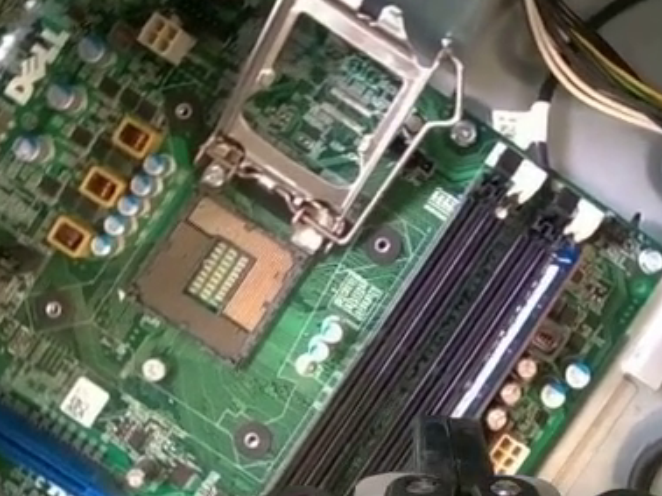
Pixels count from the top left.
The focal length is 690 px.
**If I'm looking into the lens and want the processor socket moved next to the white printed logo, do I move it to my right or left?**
Right

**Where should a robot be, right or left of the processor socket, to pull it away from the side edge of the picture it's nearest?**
Right

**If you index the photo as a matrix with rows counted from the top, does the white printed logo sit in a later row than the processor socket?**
No

